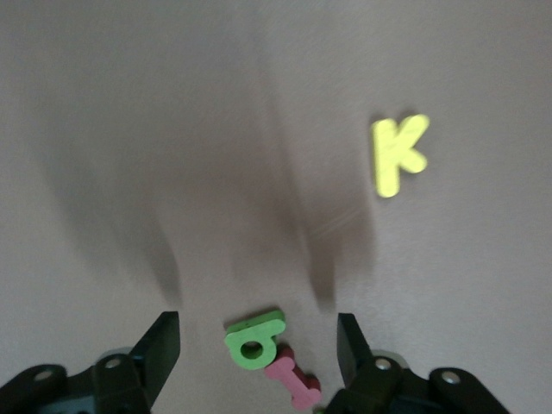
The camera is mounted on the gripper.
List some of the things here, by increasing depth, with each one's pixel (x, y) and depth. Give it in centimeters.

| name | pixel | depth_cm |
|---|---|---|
| yellow letter K | [394, 150] | 14.2 |
| green letter toy | [251, 343] | 17.3 |

